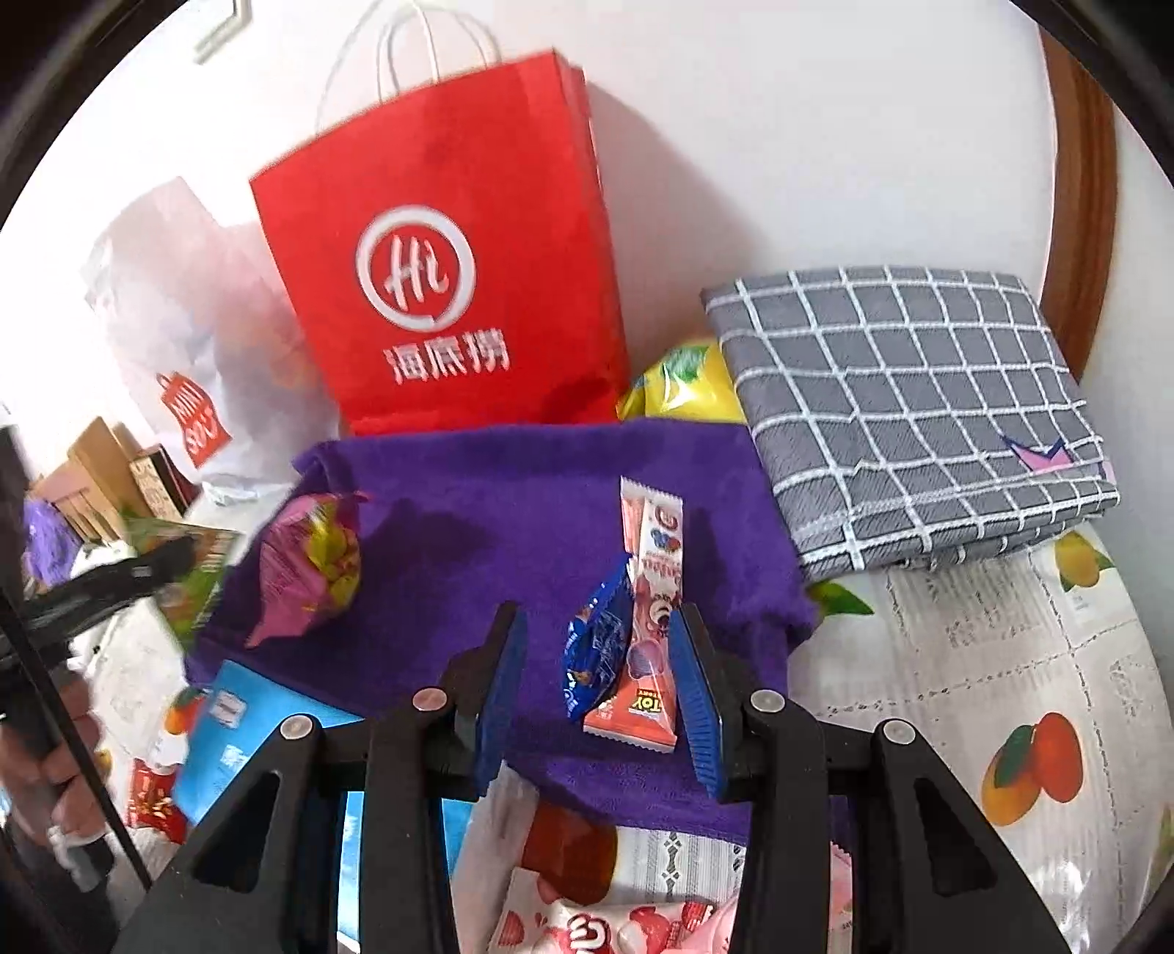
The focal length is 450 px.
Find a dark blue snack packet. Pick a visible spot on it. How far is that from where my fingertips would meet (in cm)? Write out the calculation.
Where the fingertips would meet: pixel (599, 624), depth ≈ 12.9 cm
Dark blue snack packet: pixel (601, 627), depth ≈ 17.1 cm
Ahead = object depth - fingertip depth = 17.1 - 12.9 = 4.2 cm
Right of the fingertips ≈ 0.1 cm
Down from the fingertips ≈ 1.3 cm
Total distance = sqrt(ahead^2 + right^2 + down^2) = sqrt(4.2^2 + 0.1^2 + 1.3^2) = 4.4 cm
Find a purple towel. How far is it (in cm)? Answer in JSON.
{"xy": [470, 521], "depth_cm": 28.6}
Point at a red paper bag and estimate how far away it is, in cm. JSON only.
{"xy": [438, 236], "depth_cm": 22.2}
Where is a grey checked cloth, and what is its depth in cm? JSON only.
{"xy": [915, 409], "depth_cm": 24.2}
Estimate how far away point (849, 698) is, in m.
0.165
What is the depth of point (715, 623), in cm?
20.1
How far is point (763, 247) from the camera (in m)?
0.302
